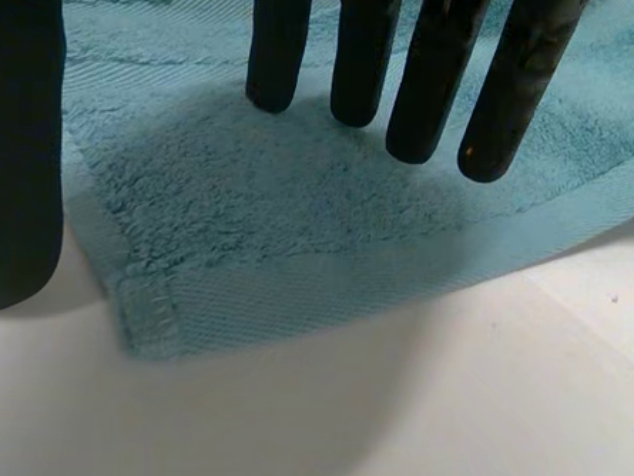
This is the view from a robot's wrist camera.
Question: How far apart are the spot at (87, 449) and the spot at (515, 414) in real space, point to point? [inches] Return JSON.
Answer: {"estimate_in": 3.9}

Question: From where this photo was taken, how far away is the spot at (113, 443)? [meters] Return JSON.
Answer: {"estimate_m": 0.108}

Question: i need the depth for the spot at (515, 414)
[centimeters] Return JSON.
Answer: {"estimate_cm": 13.9}

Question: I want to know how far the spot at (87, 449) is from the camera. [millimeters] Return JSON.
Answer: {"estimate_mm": 106}

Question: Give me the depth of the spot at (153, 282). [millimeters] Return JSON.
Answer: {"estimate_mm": 129}

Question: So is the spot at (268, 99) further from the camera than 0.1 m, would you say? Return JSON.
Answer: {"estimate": true}

